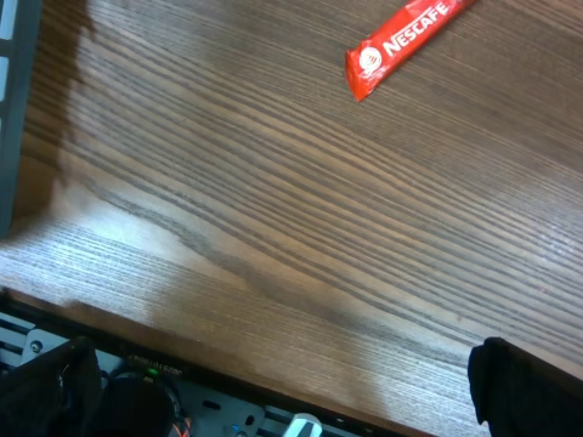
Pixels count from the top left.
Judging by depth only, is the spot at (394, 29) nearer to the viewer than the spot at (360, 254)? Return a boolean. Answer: True
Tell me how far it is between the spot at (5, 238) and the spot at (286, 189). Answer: About 23.1 centimeters
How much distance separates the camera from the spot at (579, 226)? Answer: About 31.2 centimeters
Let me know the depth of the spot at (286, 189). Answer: About 30.4 centimeters
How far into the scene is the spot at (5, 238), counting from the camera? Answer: About 31.6 centimeters
